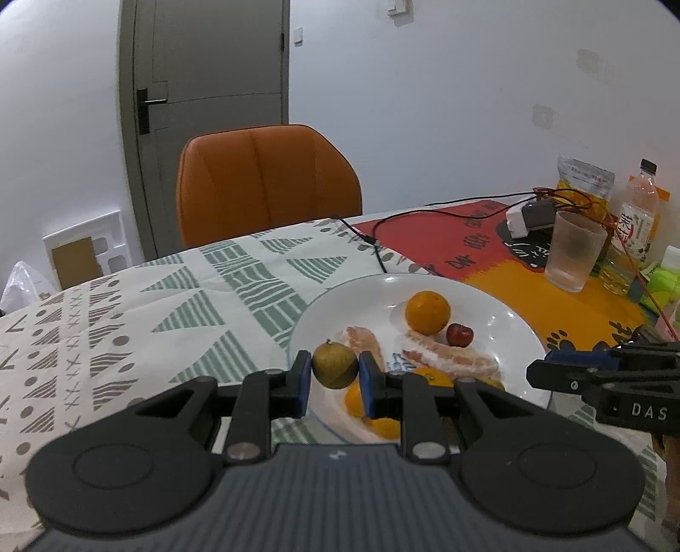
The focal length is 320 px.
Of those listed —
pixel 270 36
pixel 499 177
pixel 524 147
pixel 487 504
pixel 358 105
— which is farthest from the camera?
pixel 270 36

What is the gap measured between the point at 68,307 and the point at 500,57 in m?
1.034

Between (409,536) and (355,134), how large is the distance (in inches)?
51.95

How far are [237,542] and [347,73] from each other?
1389mm

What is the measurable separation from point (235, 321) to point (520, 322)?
27.0cm

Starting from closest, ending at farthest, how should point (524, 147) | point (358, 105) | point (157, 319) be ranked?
point (157, 319), point (524, 147), point (358, 105)

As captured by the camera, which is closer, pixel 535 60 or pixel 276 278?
pixel 276 278

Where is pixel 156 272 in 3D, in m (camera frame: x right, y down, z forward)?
(-0.246, -0.015, 0.380)

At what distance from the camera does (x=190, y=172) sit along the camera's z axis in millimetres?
577

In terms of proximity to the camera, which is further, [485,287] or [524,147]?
[524,147]

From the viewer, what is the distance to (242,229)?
68.7 centimetres

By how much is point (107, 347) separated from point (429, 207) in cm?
63.2

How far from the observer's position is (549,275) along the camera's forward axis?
39.4 cm

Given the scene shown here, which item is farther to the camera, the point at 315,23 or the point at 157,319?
the point at 315,23

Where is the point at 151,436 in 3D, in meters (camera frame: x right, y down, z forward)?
(-0.042, 0.035, 0.057)

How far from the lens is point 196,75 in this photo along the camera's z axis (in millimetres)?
1183

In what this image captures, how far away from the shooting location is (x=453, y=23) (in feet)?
2.080

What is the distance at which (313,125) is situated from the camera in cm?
140.5

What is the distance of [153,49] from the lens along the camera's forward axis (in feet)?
3.240

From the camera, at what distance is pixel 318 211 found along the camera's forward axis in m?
0.809

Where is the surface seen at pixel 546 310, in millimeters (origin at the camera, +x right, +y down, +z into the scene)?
(265, 34, 337)

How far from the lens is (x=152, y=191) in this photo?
1334 millimetres

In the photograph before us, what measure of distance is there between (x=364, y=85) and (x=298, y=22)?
0.692 m
